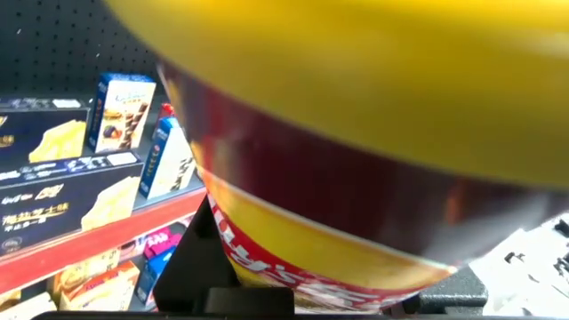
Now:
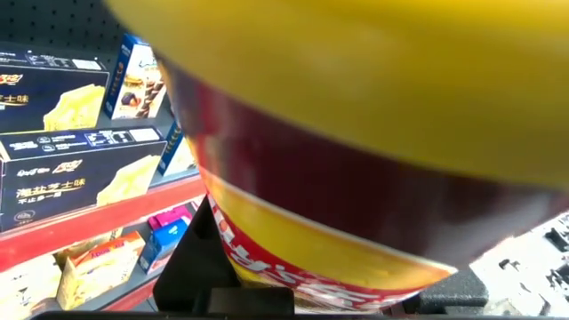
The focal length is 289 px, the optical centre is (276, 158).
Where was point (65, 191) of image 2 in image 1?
[49, 216]
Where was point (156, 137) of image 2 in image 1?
[134, 160]
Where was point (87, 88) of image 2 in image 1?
[69, 124]
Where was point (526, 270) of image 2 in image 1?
[533, 262]
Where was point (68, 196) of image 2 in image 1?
[53, 222]
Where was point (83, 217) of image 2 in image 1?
[70, 242]
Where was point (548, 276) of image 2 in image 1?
[556, 265]
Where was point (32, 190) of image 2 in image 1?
[17, 217]
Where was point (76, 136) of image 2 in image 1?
[57, 164]
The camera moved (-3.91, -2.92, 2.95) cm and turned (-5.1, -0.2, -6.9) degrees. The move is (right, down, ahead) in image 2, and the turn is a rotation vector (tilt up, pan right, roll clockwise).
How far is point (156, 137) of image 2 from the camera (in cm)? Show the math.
Match in image 1: (134, 160)
Lens distortion: small
Corrected for the turn = (134, 160) rotated by (5.1, 0.2, 6.9) degrees = (137, 117)
Disparity in y = 117 - 137 = -20 px
Pixels from centre = 117 - 158 = -41 px
Depth = (focal length × move down - pixels from centre × move ahead) / disparity = (289 × (-2.92) - (-41) × 2.95) / (-20) = (-843.88 - (-120.95)) / (-20) = -722.93 / (-20) = 36.1 cm
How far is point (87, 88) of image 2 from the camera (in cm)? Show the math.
Match in image 1: (69, 124)
Lens distortion: small
Corrected for the turn = (69, 124) rotated by (5.1, 0.2, 6.9) degrees = (74, 73)
Disparity in y = 73 - 88 = -15 px
Pixels from centre = 73 - 158 = -85 px
Depth = (focal length × move down - pixels from centre × move ahead) / disparity = (289 × (-2.92) - (-85) × 2.95) / (-15) = (-843.88 - (-250.75)) / (-15) = -593.13 / (-15) = 39.5 cm
